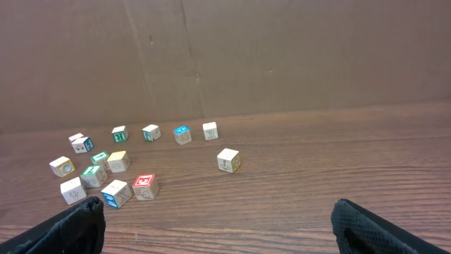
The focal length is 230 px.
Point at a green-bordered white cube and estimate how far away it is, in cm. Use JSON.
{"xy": [93, 176], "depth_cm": 41.8}
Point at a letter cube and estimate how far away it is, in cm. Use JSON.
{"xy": [116, 192], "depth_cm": 36.0}
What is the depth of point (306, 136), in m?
0.48
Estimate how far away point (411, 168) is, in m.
0.35
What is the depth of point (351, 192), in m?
0.32
